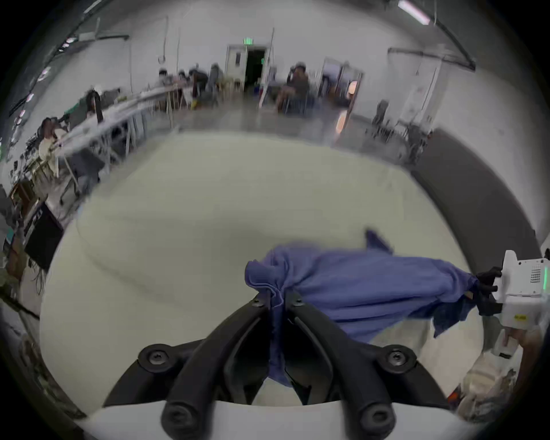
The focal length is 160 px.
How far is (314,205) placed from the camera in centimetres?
53.9

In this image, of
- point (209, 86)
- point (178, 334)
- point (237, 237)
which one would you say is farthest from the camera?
point (209, 86)

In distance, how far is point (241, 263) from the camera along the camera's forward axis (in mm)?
363

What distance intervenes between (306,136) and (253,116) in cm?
129.1

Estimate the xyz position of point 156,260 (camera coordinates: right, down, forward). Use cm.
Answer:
(-28.9, 9.8, 32.4)

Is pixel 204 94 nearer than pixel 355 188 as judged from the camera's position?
No

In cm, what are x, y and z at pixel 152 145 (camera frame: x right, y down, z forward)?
(-71.7, -43.9, 71.4)

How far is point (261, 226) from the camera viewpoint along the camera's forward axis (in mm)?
446

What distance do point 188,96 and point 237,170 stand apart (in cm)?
413.7

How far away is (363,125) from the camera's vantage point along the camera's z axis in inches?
186.98

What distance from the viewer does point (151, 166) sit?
57.1cm

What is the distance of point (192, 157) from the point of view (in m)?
0.648

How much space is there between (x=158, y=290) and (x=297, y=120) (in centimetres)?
386.5

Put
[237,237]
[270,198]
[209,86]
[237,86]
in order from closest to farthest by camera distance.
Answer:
[237,237], [270,198], [209,86], [237,86]

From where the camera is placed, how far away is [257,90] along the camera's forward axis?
5.176 meters

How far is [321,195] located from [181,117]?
145.26 inches

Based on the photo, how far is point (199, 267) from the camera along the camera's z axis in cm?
33.9

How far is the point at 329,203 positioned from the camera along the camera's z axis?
559mm

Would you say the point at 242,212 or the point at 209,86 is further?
the point at 209,86

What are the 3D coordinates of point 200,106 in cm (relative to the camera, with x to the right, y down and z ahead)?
(-190.4, -290.7, 322.6)

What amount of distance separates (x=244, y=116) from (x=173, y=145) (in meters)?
2.747

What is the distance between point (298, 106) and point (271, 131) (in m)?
2.153

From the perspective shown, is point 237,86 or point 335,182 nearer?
point 335,182
